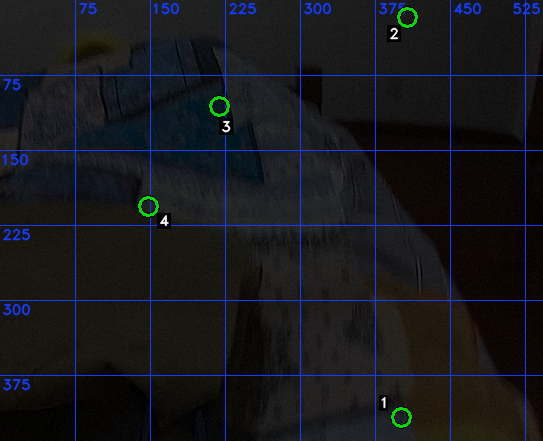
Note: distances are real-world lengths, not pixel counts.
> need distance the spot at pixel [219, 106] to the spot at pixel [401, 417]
52.8 cm or so.
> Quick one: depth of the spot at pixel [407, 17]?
The camera is 157.0 cm from the spot at pixel [407, 17].
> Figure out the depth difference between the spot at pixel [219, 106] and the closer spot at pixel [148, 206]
Looks like 21.8 cm.
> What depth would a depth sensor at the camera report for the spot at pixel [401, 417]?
22.5 cm.
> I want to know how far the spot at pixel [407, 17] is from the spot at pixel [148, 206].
I'd say 166.9 cm.
